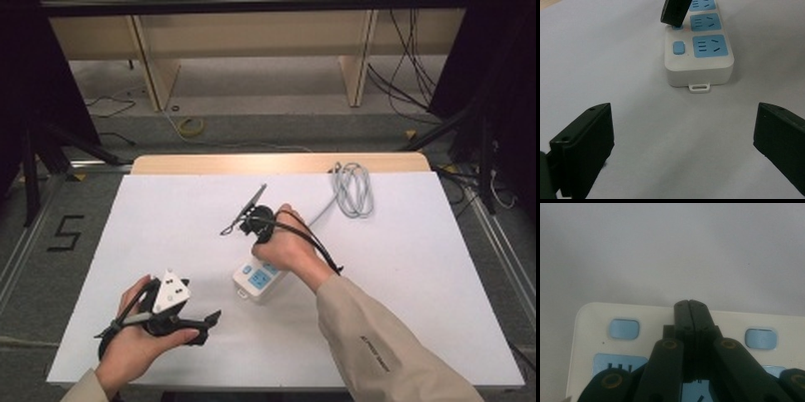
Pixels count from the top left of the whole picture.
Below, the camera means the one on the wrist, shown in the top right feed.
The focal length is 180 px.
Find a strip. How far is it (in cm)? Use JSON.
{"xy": [699, 67], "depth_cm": 17.6}
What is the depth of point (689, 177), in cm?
14.7
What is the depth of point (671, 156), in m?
0.159
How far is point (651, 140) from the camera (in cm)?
16.9
